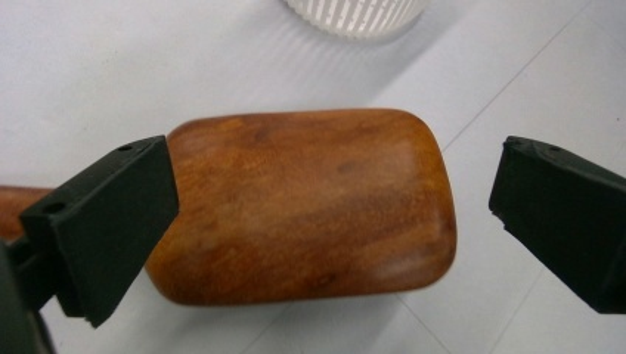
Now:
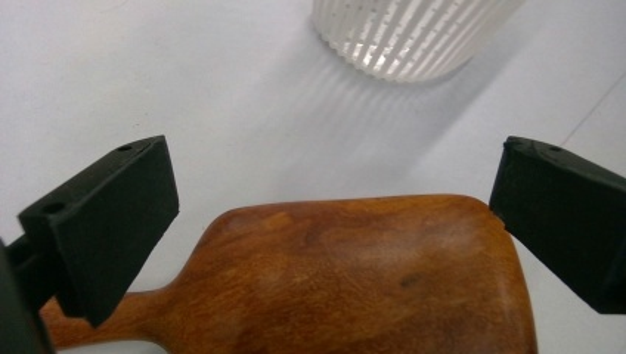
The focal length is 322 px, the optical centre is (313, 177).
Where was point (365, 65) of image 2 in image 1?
[320, 22]
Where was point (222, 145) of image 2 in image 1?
[187, 81]
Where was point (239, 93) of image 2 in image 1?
[205, 40]
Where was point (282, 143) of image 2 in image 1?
[243, 83]
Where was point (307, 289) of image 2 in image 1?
[255, 174]
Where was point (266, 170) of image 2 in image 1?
[227, 105]
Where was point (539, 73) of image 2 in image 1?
[474, 40]
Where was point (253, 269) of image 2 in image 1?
[207, 159]
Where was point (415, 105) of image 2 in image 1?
[365, 59]
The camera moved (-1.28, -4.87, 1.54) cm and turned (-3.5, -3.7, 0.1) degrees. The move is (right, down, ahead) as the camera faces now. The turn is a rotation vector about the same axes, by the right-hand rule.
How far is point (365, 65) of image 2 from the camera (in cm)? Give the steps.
In image 1: (320, 22)
Lens distortion: small
With the camera's turn undone = (320, 22) rotated by (3.5, 3.7, -0.1) degrees = (341, -4)
Disparity in y = -4 - 65 = -69 px
Pixels from centre = -4 - 177 = -181 px
Depth = (focal length * move down - pixels from centre * move ahead) / disparity = (322 * (-4.87) - (-181) * 1.54) / (-69) = (-1568.14 - (-278.74)) / (-69) = -1289.4 / (-69) = 18.7 cm
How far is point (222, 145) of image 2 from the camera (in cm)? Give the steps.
In image 1: (187, 81)
Lens distortion: small
With the camera's turn undone = (187, 81) rotated by (3.5, 3.7, -0.1) degrees = (208, 62)
Disparity in y = 62 - 145 = -83 px
Pixels from centre = 62 - 177 = -115 px
Depth = (focal length * move down - pixels from centre * move ahead) / disparity = (322 * (-4.87) - (-115) * 1.54) / (-83) = (-1568.14 - (-177.1)) / (-83) = -1391.04 / (-83) = 16.8 cm
